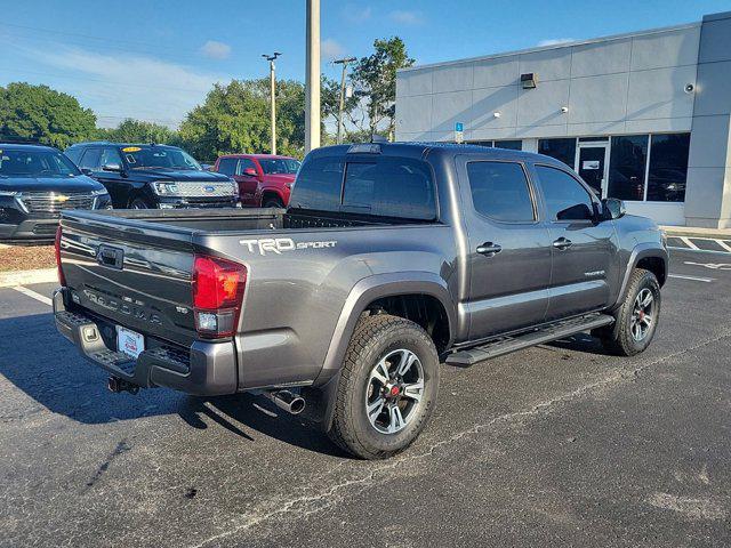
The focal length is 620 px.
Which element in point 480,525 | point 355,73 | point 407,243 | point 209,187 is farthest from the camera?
point 355,73

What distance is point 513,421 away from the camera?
418 cm

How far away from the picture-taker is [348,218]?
4.61 metres

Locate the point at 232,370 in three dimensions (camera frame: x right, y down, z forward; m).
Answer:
(-0.63, 0.46, 2.94)

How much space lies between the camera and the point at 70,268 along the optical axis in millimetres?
3949

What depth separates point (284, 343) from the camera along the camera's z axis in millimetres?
3078

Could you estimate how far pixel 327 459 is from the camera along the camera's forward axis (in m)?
3.59

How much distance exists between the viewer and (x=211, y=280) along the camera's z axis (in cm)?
287

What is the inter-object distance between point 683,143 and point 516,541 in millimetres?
19045

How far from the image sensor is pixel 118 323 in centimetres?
361

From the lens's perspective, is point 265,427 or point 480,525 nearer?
point 480,525

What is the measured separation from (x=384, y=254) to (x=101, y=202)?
8799 millimetres

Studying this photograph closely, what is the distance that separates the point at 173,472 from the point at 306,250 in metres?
1.46

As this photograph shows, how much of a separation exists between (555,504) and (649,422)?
1.44 metres

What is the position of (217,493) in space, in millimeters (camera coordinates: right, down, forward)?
(-764, 1136, 3186)

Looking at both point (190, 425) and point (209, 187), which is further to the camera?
point (209, 187)

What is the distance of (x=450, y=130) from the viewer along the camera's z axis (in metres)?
24.1

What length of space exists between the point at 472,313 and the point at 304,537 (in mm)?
1851

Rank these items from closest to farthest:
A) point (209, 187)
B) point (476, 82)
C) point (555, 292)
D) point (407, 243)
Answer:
point (407, 243)
point (555, 292)
point (209, 187)
point (476, 82)

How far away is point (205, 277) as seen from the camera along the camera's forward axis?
9.45ft

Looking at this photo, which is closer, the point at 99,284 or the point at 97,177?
the point at 99,284

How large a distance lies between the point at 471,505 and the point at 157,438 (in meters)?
1.97

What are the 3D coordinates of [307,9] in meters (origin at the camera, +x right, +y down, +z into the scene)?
(-1.28, -5.88, 13.72)
